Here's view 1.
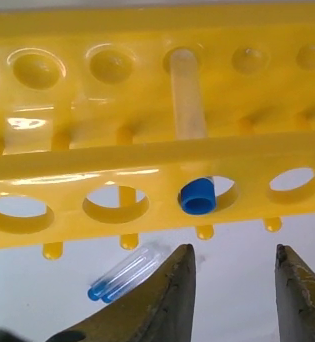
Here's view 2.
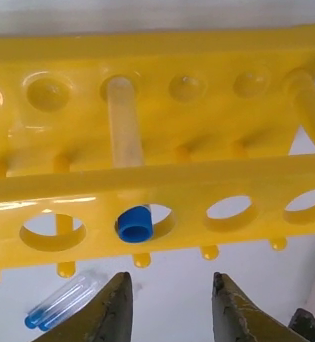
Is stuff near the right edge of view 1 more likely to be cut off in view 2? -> no
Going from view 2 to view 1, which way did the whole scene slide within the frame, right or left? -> right
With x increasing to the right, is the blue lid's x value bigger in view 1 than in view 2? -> yes
